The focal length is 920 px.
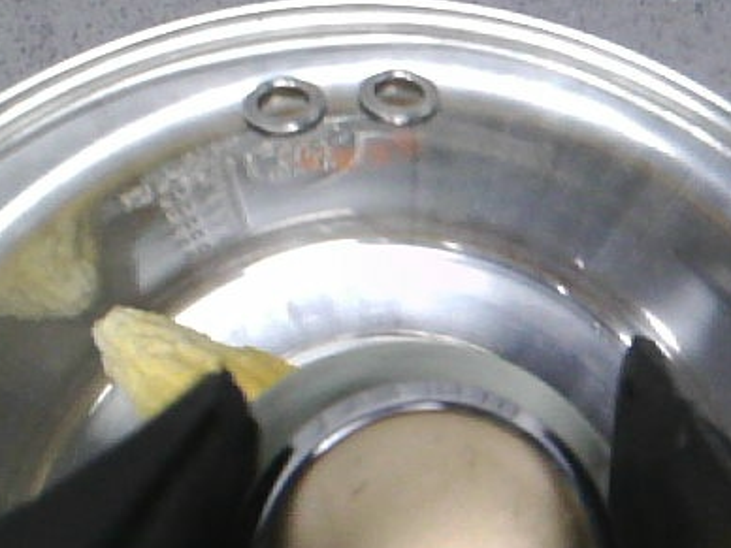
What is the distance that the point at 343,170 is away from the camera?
0.710ft

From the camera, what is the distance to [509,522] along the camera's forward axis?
0.095 meters

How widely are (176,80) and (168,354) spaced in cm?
6.0

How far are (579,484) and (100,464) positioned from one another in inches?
1.97

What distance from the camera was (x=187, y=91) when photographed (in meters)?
0.196

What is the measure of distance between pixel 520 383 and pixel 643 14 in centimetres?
24.5

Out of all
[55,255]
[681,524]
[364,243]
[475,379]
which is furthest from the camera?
[364,243]

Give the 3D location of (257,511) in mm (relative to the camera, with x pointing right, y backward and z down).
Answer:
(-12, -103, 26)

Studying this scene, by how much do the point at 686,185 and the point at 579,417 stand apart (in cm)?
7.3

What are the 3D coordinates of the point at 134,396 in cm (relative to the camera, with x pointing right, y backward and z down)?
(-5.1, -21.2, 2.7)

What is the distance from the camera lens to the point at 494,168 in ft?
0.704

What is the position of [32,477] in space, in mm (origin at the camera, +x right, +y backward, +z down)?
(-70, -207, 43)

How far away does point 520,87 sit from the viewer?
0.662 ft

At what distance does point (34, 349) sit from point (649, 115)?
140 mm

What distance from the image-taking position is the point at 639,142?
0.200 meters

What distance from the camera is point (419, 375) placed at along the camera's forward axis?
149 mm

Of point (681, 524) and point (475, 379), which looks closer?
point (681, 524)

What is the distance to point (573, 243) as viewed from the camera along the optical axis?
0.730ft

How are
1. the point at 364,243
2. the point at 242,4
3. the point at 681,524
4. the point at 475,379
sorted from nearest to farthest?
the point at 681,524 < the point at 475,379 < the point at 364,243 < the point at 242,4

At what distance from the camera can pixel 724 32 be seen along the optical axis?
36.2 centimetres

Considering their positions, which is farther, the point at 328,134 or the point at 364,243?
the point at 364,243

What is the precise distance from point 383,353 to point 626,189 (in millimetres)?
81

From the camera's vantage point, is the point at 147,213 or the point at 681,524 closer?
the point at 681,524
